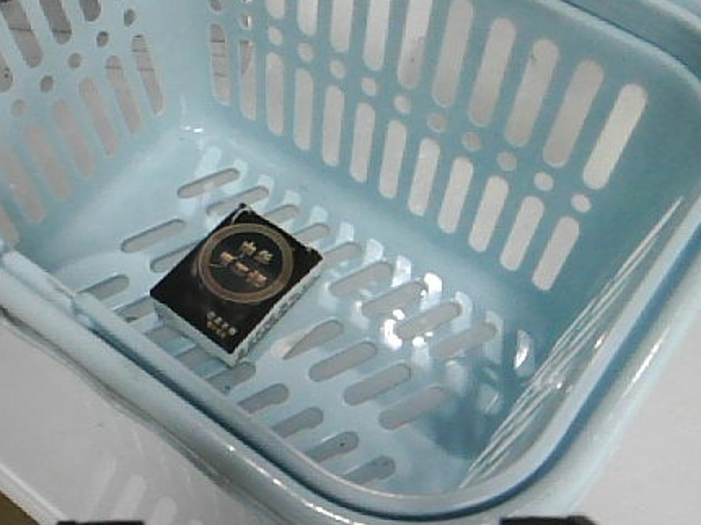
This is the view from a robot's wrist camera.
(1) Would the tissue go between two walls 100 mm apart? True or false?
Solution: true
